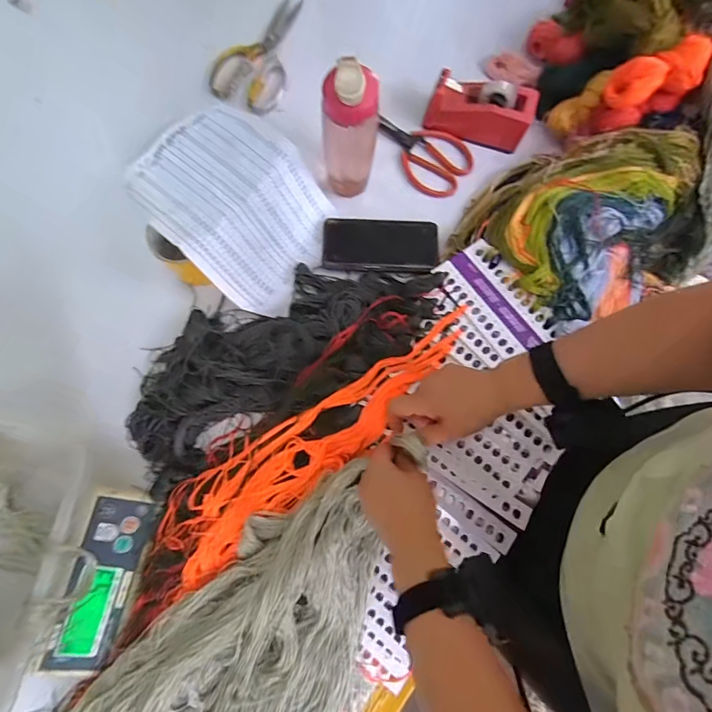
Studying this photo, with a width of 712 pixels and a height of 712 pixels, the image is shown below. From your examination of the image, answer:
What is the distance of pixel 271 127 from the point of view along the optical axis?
1.969 feet

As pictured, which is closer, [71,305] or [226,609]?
[226,609]

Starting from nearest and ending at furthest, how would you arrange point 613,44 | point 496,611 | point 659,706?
point 659,706
point 496,611
point 613,44

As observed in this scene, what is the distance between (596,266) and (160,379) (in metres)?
0.583

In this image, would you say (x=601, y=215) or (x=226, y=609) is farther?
(x=601, y=215)

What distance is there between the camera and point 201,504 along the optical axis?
508 mm

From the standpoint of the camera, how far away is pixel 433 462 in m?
0.507

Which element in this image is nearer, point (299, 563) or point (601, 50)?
point (299, 563)

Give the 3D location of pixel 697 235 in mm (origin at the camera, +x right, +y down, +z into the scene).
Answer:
(486, -171, 603)

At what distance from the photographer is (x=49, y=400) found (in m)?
0.597

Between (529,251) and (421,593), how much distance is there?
1.400 feet

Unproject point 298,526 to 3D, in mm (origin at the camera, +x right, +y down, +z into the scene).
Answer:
(-66, 195, 485)

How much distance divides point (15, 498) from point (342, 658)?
40.6 centimetres

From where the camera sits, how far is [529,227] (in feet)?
1.828

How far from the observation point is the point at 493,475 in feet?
1.650

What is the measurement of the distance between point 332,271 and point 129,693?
548 mm

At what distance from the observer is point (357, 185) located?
626 millimetres

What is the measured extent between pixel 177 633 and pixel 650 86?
0.883 metres

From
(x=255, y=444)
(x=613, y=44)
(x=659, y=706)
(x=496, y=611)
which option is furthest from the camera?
(x=613, y=44)

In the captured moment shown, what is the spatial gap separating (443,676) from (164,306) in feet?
1.896

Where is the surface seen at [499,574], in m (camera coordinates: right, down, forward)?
(0.160, 0.244, 0.473)

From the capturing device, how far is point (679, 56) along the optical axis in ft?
1.803

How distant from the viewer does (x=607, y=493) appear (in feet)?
1.309
